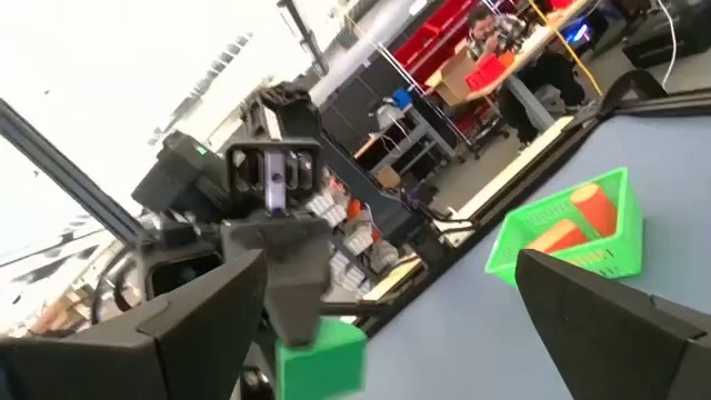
If someone denied that the green block at (319, 370) is farther from the camera than the orange block at (589, 198), would they be wrong or right? Right.
Suppose you tipped the photo onto its side so its top edge faced right. Which of the green block at (319, 370) or the orange block at (589, 198) would sit nearer the right edge? The orange block.
With view-space z negative in front of the camera, would the green block at (319, 370) or the orange block at (589, 198) have a z of greater magnitude? Answer the orange block at (589, 198) or the green block at (319, 370). The orange block.
If the green block at (319, 370) were knocked directly away from the orange block at (589, 198), would it slide toward the right or left edge of the picture? Left.
Which side of the green block at (319, 370), left or right from the camera's view, is farther from the orange block at (589, 198) for a hand to reach in? Left.
Turning the image 90 degrees counterclockwise, in which half would the green tray at (608, 256) land, top or bottom? Top.
